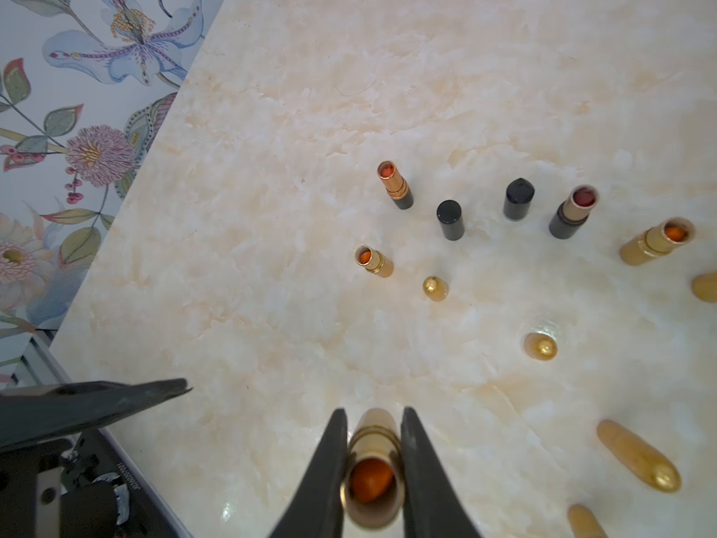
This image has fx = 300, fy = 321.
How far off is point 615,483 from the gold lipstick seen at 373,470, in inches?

about 9 in

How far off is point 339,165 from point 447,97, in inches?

about 5 in

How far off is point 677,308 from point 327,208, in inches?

about 13 in

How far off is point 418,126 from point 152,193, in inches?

about 16 in

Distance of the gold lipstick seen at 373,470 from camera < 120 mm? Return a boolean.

true

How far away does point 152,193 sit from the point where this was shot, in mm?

about 482 mm

